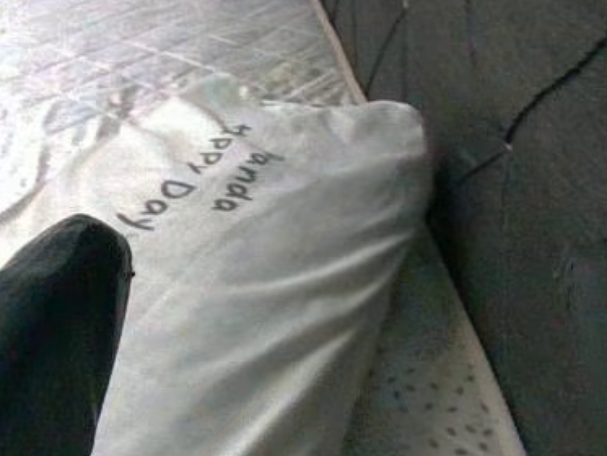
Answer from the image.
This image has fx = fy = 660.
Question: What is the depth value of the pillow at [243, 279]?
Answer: 0.418 m.

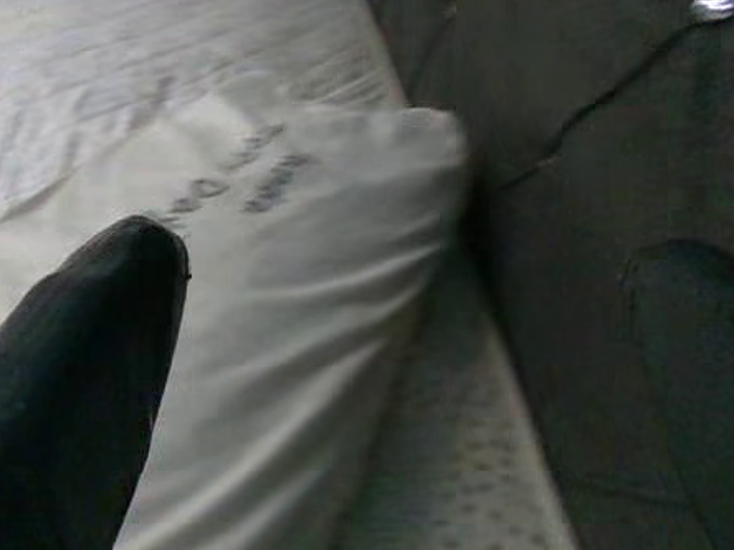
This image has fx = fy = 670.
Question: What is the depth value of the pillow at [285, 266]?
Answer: 0.430 m.

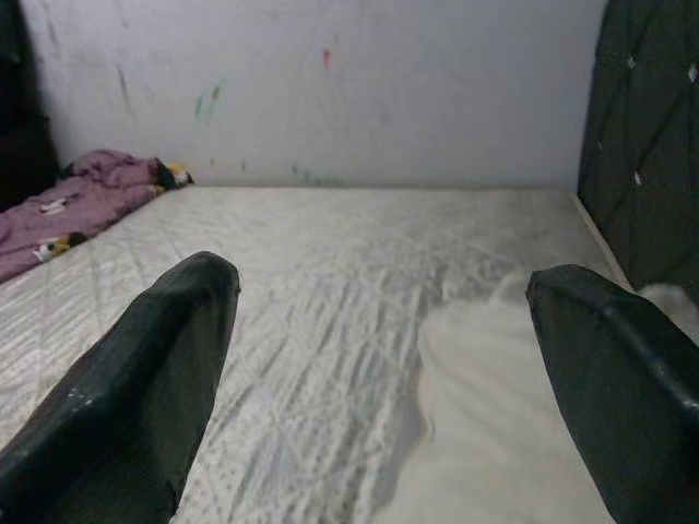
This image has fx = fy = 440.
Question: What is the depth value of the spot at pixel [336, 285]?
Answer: 0.877 m.

